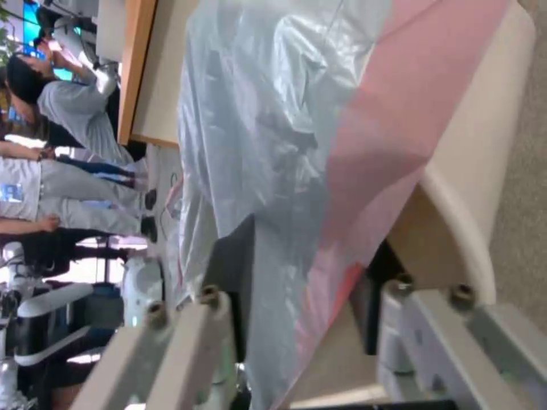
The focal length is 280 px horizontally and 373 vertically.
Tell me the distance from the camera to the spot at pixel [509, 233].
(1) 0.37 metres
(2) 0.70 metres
1
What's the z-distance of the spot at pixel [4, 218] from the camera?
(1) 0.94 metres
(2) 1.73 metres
2
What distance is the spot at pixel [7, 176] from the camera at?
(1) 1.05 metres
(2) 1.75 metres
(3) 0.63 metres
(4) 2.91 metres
2
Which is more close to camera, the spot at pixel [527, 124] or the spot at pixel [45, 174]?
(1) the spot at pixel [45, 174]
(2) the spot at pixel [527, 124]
2
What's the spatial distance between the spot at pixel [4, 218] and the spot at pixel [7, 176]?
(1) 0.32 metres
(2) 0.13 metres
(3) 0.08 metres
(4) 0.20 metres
4
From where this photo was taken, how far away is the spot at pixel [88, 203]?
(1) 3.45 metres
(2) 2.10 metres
2
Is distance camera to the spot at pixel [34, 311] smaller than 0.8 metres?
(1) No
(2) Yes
1
